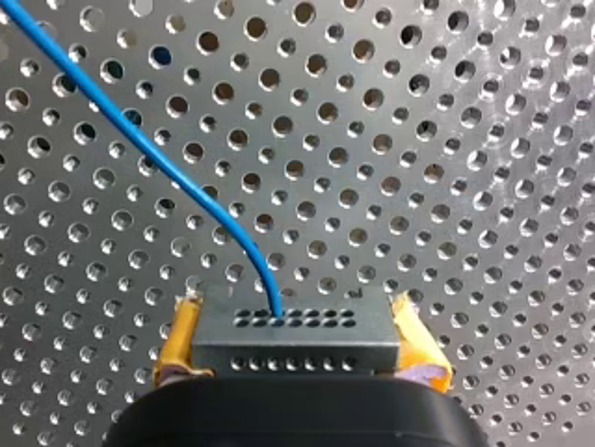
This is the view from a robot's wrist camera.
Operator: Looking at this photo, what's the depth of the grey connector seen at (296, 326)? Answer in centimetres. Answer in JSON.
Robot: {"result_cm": 11}
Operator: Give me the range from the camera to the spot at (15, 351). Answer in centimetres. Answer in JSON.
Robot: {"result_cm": 27}
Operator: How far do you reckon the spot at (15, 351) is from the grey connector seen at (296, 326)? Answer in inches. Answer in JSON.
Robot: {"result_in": 8}
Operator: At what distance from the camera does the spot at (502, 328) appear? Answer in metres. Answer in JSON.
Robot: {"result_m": 0.29}
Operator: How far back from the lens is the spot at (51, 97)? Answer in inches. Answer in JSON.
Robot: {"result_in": 9}
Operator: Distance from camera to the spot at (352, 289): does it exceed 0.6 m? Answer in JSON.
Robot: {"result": false}
